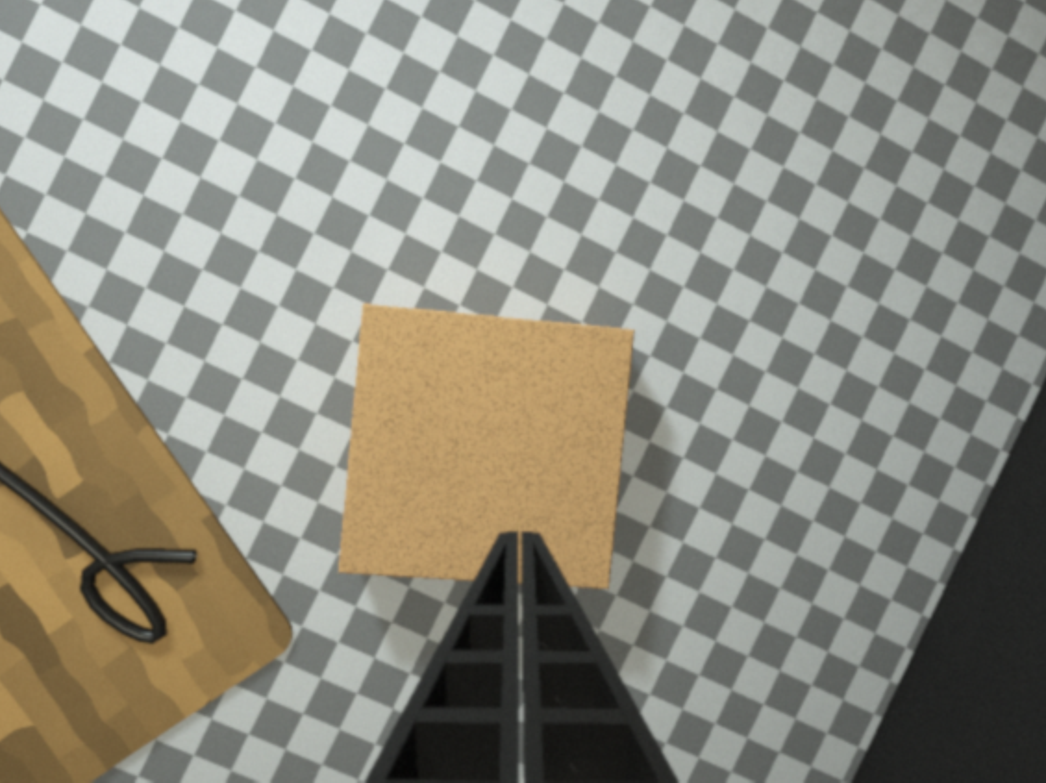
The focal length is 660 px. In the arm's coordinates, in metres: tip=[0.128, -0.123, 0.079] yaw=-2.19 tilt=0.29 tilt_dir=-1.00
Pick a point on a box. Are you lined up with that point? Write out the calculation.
Box: pixel (484, 443)
Spot straight below the gripper: (486, 456)
Error right in the picture ~ -0.001 m
Error up in the picture ~ 0.005 m
Picture right, in the arm's axes = (cos(yaw), sin(yaw)) = (cos(-2.19), sin(-2.19)) = (-0.580, -0.814)
Picture up, in the arm's axes = (-sin(yaw), cos(yaw)) = (0.814, -0.580)
Move = error right * picture right + error up * picture up = -0.001 * (-0.580, -0.814) + 0.005 * (0.814, -0.580) = (0.005, -0.002) m
New position = tip + move = (0.128, -0.123) + (0.005, -0.002) = (0.133, -0.125) m
Distance to move = sqrt(0.005**2 + (-0.002)**2) = 0.005 m
Lined up (within 0.02 m)? 0.005 < 0.02, so yes
